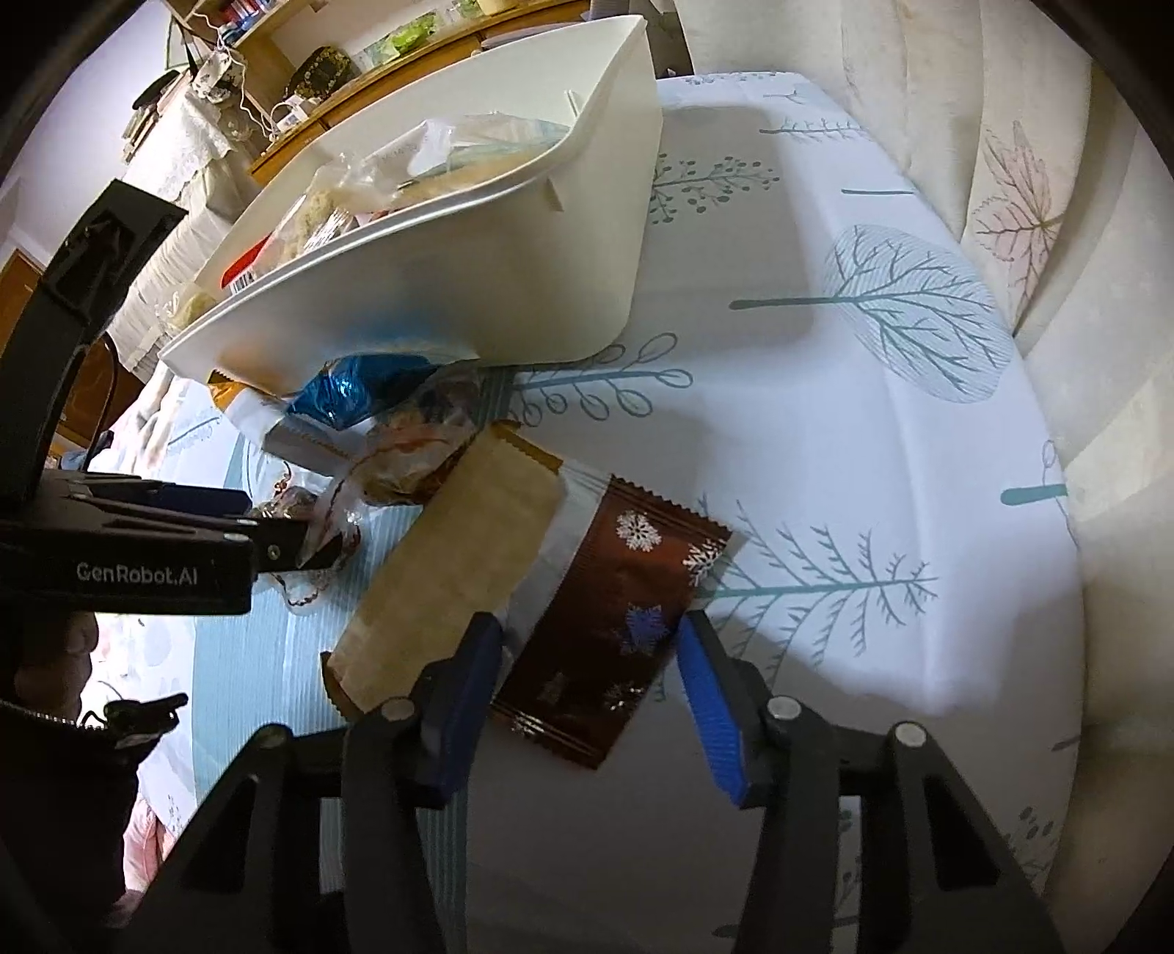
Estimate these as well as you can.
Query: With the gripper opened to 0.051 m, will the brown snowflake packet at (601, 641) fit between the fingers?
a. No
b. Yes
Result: b
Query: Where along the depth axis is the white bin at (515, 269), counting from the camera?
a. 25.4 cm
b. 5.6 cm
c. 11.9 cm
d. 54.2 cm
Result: c
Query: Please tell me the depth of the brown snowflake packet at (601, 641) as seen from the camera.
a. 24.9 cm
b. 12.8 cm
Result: b
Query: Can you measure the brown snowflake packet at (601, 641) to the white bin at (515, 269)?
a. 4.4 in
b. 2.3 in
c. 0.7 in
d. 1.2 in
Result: a
